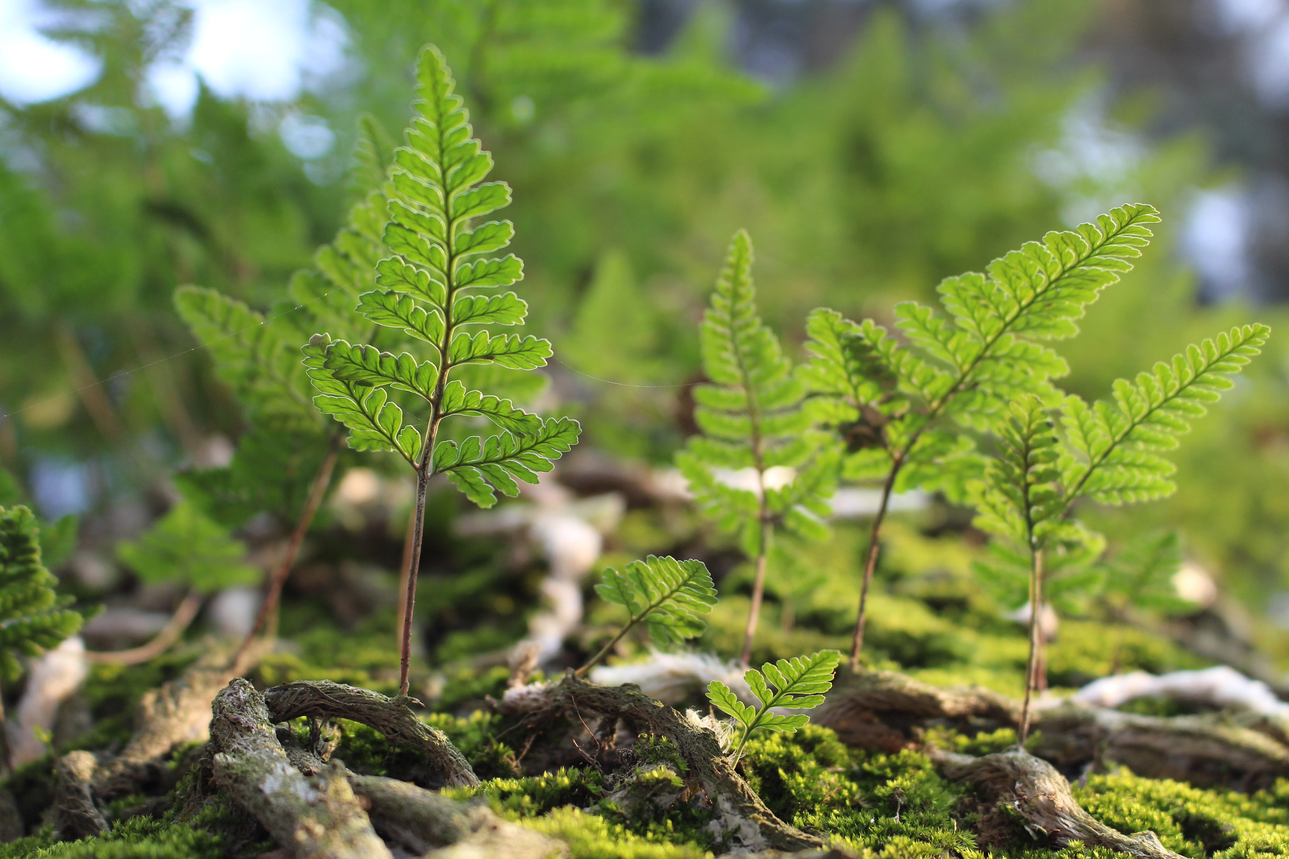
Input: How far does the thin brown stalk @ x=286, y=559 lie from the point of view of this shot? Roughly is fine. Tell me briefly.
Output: It's about 8in away.
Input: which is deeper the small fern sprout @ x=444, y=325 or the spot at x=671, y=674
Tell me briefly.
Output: The spot at x=671, y=674 is the more distant one.
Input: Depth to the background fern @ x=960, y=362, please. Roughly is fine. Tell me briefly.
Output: That's 7in.
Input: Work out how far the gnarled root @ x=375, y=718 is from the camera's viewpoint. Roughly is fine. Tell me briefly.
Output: Its depth is about 6in.
